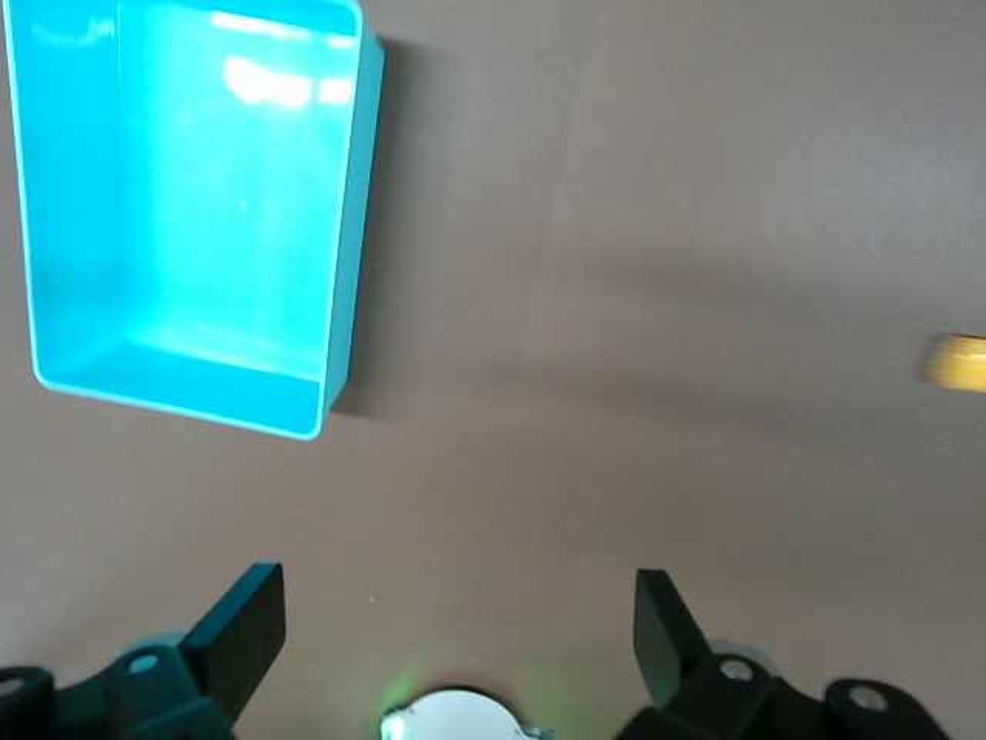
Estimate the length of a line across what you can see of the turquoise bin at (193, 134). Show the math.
True span ≈ 25.8 cm
Edge pixels: (23, 219), (364, 219)
Span in the image = 364 - 23 = 341 px
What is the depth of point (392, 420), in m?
0.58
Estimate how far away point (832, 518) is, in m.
0.59
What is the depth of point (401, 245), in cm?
53.0
